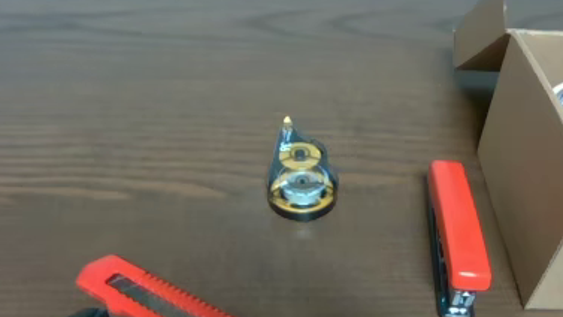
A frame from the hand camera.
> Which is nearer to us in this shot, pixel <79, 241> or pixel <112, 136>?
Pixel <79, 241>.
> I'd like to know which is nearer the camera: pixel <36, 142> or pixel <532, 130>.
Pixel <532, 130>.
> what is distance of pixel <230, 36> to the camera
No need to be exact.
492 millimeters.
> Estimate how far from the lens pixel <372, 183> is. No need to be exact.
329 millimeters.
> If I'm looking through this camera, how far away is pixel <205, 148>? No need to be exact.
363 millimeters.
